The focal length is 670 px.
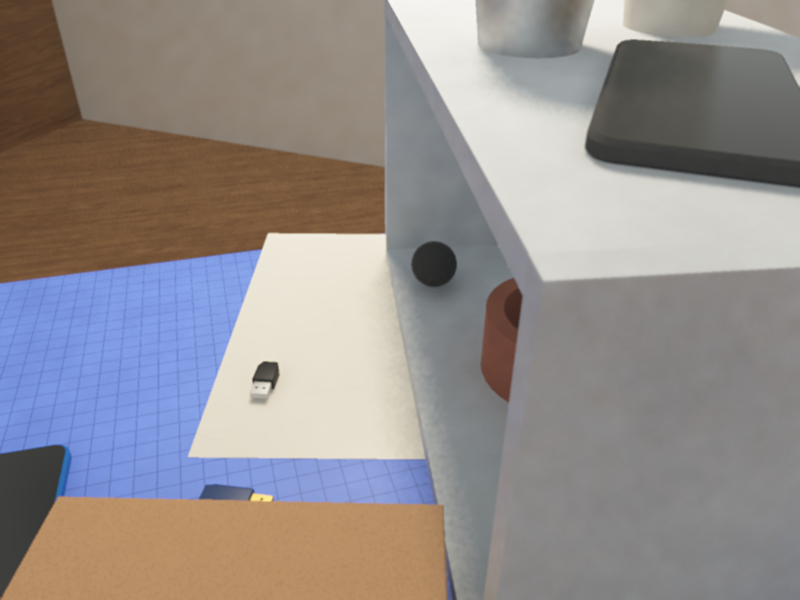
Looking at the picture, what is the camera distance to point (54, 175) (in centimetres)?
292.1

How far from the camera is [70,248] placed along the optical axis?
7.805 ft

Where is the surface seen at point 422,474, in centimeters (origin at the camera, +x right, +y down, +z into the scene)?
(1.4, 10.5, 40.1)

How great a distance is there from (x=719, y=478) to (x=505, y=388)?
226 mm

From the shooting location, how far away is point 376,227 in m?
2.532

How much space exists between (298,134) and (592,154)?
3.021 meters

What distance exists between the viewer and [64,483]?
0.387 meters

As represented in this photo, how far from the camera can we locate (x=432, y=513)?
0.298m

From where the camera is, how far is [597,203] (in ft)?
0.644

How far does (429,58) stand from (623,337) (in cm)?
21.6

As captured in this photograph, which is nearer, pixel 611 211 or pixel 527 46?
pixel 611 211

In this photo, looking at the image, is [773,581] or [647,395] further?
[773,581]

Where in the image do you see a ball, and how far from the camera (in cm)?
(434, 264), 52.7 cm

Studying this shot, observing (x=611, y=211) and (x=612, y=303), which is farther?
(x=611, y=211)

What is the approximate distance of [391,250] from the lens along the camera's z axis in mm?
603

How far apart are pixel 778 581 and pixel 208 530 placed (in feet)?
0.741

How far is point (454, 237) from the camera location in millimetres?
605

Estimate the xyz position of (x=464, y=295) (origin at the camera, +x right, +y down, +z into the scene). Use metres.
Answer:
(0.052, -0.004, 0.541)
